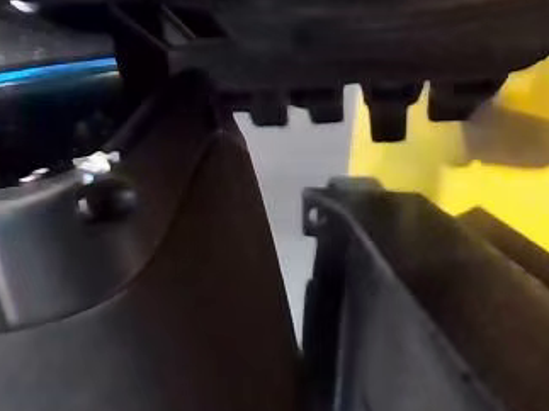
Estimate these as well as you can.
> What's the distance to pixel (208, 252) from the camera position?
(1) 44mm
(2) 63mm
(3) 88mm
(2)
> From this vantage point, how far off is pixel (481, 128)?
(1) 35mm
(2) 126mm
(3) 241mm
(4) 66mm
(2)
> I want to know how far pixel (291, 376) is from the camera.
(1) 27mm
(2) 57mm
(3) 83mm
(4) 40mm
(3)
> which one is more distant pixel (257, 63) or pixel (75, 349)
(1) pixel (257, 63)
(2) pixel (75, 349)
(1)
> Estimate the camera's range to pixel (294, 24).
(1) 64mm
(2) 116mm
(1)
